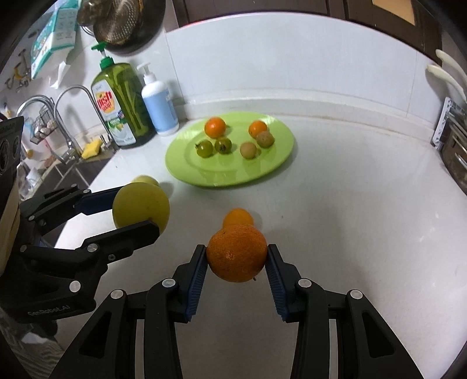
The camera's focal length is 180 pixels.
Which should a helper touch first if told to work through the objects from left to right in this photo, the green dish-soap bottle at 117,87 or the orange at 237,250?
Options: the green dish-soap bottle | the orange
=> the green dish-soap bottle
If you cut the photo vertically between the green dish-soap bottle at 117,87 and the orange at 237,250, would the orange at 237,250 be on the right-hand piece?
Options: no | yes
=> yes
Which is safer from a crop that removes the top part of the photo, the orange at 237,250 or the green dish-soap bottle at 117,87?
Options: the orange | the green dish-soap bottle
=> the orange
